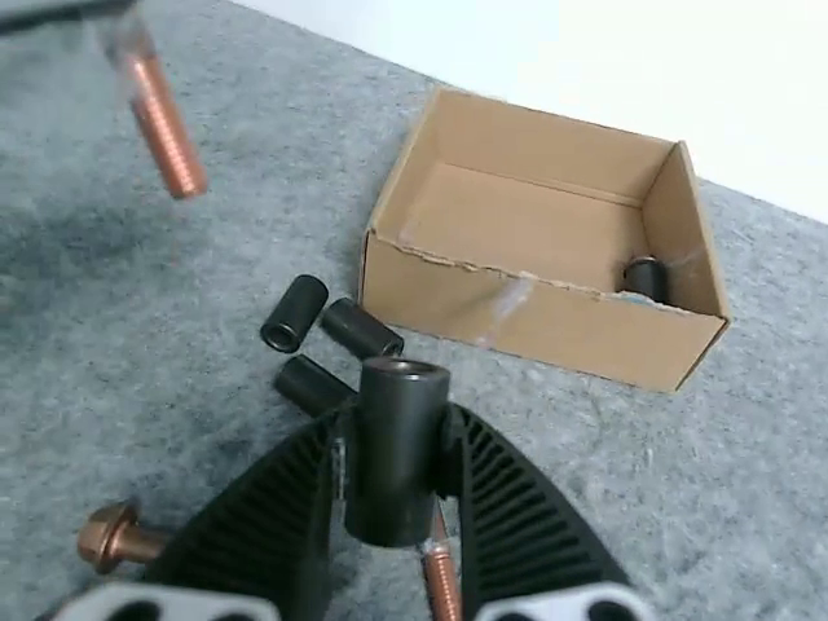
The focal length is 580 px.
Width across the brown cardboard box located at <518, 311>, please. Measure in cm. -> ~15.1 centimeters.
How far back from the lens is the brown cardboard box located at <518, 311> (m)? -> ~0.248 meters.
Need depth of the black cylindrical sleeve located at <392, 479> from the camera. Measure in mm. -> ~117 millimeters.
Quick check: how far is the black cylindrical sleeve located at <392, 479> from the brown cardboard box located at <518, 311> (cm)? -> ~14.3 centimeters.
